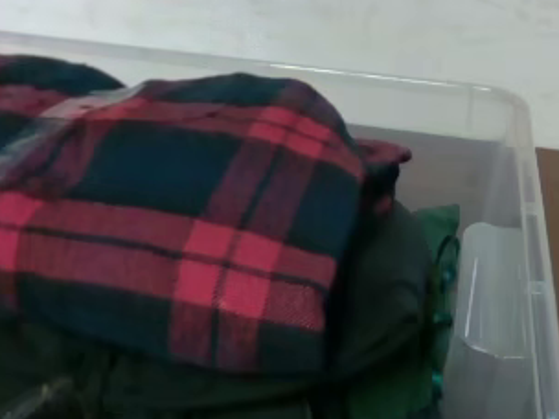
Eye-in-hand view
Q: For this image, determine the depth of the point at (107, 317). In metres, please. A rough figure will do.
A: roughly 0.19 metres
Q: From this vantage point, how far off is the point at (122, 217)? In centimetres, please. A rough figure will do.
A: roughly 20 centimetres
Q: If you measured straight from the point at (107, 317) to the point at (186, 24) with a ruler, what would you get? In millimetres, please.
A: roughly 487 millimetres
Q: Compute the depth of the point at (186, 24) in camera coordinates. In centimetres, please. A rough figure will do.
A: roughly 62 centimetres
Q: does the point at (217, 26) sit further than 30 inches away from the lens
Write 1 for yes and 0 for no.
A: 0
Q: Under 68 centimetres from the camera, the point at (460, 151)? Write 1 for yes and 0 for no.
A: 1
